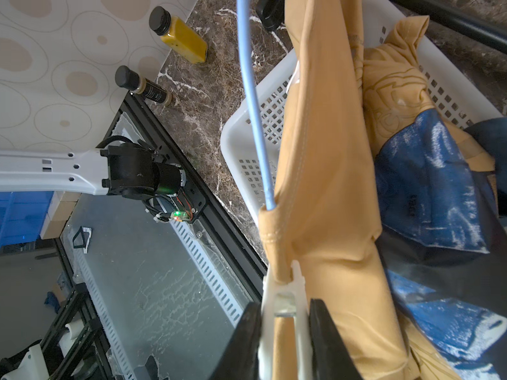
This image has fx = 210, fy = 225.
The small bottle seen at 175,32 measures 5.1 cm across.
